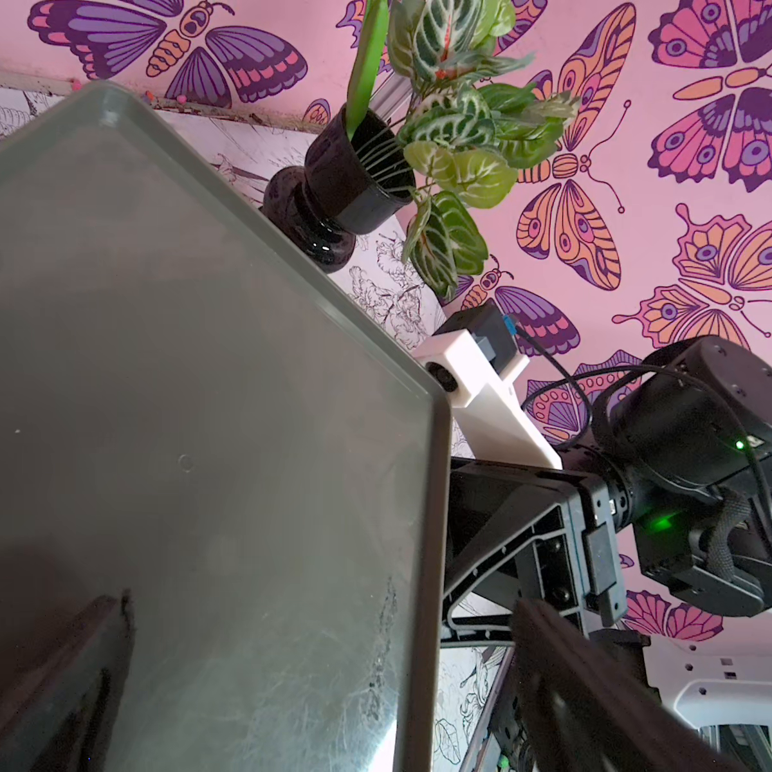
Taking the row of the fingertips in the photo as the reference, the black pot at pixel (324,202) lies above it.
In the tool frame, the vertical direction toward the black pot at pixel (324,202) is up.
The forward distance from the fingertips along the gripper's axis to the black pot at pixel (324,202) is 33.3 cm.
